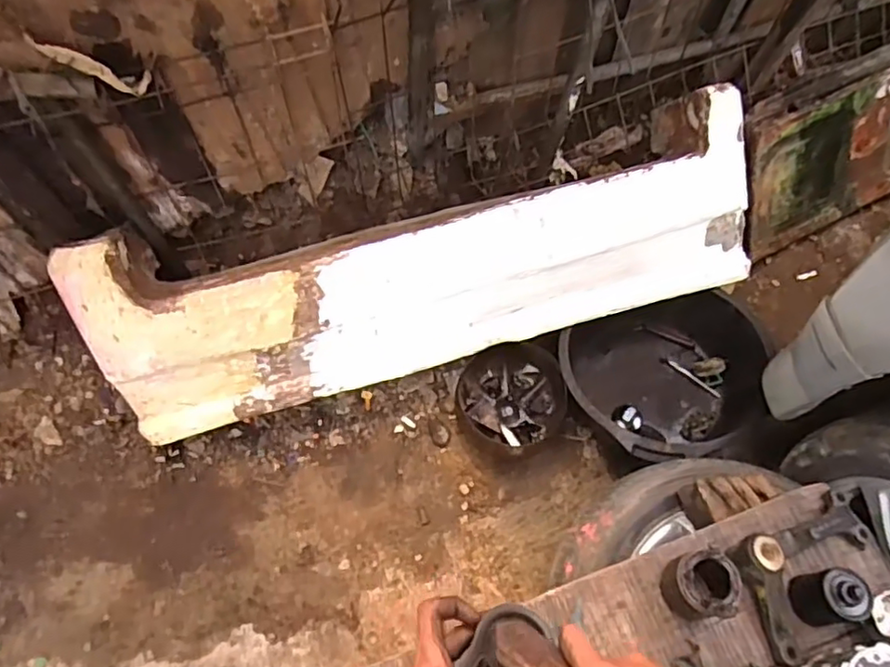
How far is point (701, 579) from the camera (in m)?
0.731
